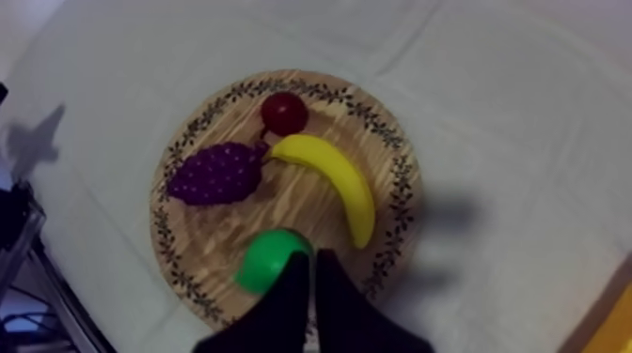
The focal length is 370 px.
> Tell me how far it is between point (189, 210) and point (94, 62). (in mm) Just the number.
334
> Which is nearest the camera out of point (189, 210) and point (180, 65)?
point (189, 210)
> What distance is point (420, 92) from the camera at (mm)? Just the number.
389
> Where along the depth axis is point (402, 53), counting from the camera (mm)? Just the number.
405
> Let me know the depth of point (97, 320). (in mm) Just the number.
371
